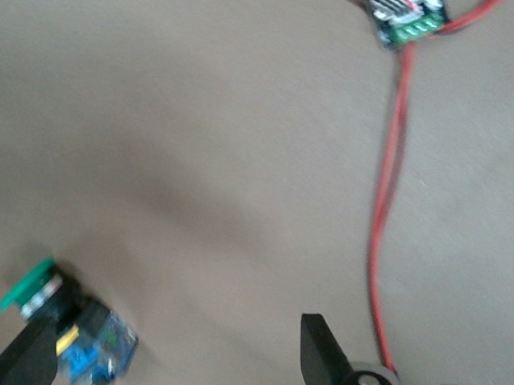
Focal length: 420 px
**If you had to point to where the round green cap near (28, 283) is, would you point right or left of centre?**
left

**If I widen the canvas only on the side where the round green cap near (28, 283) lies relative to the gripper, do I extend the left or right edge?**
left

